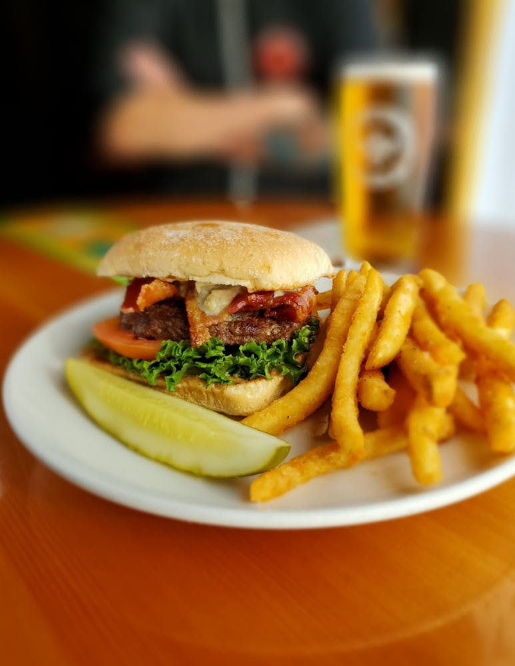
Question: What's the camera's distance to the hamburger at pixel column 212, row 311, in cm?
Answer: 48.3

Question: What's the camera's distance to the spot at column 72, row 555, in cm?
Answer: 37.5

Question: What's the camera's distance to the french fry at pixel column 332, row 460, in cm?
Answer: 39.6

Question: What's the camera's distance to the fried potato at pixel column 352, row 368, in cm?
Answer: 42.5

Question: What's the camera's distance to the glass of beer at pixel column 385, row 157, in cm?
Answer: 63.9

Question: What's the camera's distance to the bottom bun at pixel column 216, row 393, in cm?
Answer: 47.2

